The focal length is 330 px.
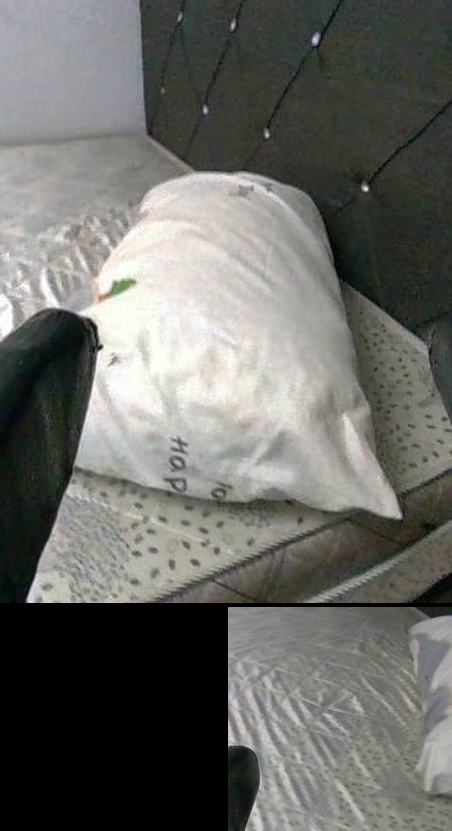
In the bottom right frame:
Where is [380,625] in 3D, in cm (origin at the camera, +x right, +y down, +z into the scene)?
(13.1, -30.5, 111.0)

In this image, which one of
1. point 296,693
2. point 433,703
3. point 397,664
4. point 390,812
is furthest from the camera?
point 397,664

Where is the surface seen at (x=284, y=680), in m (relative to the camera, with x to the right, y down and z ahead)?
(-0.133, -0.091, 0.801)

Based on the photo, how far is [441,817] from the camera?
52.4 cm

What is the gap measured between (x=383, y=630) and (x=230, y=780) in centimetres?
106.1

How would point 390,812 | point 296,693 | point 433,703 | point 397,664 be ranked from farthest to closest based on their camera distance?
point 397,664 → point 296,693 → point 433,703 → point 390,812

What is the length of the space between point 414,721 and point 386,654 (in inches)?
11.92

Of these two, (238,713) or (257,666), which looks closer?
(238,713)

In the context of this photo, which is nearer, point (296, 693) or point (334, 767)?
point (334, 767)

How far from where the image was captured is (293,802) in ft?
1.702

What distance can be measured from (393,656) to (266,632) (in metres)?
0.374

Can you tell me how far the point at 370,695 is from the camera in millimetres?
789

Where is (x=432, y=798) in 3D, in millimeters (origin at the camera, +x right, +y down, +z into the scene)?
(156, 136, 553)

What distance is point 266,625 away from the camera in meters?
1.023

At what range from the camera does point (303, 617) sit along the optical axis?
1104mm

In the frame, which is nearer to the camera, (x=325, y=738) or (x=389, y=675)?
(x=325, y=738)

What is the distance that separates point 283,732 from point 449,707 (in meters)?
0.315

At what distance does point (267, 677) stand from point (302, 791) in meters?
0.362

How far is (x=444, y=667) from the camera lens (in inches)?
27.06

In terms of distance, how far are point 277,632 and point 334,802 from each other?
633 millimetres

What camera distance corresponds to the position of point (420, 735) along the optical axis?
2.062ft

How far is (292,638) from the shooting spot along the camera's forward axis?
0.977 meters

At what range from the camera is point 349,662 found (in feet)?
2.951
